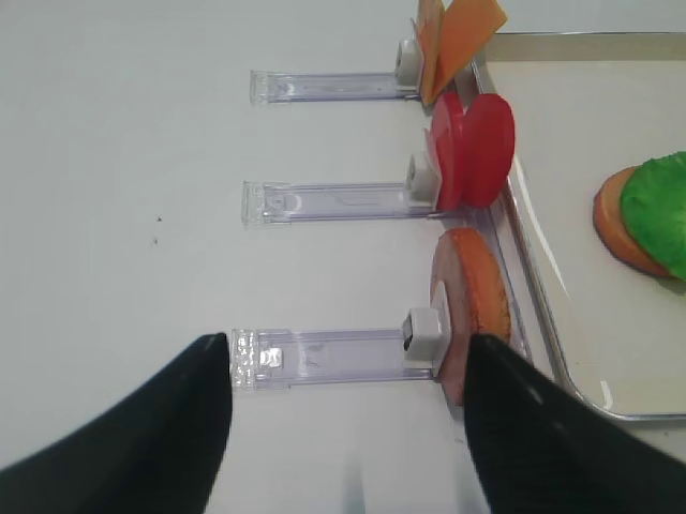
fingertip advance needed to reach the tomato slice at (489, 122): 25.0 centimeters
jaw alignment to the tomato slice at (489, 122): 9.8 centimeters to the right; 1.1 centimeters up
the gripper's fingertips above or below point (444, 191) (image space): below
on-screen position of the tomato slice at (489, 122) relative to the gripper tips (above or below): above
